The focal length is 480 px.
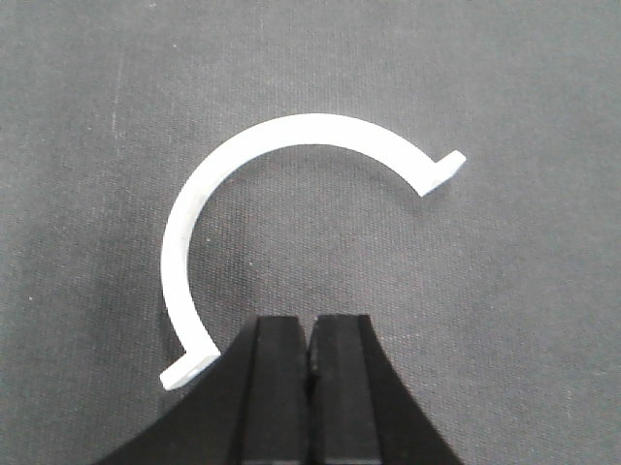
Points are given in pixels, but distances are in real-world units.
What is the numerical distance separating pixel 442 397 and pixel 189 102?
0.737 ft

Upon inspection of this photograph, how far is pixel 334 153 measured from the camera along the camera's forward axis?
29.4 cm

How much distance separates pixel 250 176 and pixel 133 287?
92mm

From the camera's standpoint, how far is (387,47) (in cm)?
31.9

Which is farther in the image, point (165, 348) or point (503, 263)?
point (503, 263)

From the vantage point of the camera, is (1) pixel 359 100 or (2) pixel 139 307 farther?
(1) pixel 359 100

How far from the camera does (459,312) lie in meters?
0.265

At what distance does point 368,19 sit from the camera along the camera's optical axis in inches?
12.80

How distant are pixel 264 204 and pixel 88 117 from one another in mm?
120

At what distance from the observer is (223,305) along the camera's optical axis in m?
0.265

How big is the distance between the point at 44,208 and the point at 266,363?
235mm

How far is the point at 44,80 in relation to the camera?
0.299 m

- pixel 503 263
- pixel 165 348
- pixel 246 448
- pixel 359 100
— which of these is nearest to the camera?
pixel 246 448

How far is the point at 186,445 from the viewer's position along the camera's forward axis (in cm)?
6.4

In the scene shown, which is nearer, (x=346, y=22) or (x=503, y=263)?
(x=503, y=263)

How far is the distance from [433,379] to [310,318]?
0.236 ft

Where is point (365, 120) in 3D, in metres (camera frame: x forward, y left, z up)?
(0.299, -0.041, 0.057)

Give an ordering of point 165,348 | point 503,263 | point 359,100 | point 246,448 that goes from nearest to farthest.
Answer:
1. point 246,448
2. point 165,348
3. point 503,263
4. point 359,100

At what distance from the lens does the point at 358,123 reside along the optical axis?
0.280 metres

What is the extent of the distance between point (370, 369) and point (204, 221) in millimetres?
206

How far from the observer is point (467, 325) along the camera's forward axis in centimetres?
26.3

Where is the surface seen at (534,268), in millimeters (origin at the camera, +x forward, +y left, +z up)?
(276, -134, -33)

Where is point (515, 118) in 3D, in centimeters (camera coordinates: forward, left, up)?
(30.8, -13.8, 6.0)
